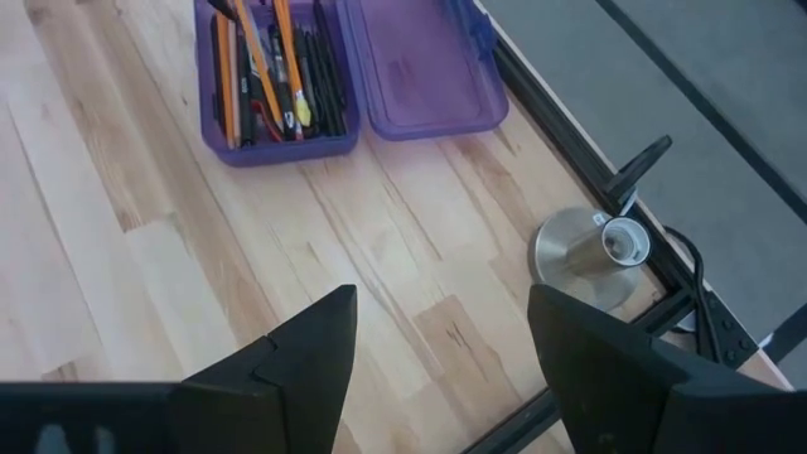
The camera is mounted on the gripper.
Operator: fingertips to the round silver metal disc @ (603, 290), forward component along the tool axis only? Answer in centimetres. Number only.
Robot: 22
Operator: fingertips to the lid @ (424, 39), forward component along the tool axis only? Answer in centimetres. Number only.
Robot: 40
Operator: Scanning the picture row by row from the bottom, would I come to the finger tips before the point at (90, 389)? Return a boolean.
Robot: False
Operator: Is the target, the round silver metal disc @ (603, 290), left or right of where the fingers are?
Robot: right
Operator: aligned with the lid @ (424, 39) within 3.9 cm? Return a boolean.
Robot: False
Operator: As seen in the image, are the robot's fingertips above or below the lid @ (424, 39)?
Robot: Below
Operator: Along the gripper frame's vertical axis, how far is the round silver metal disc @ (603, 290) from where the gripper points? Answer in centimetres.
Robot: down by 12
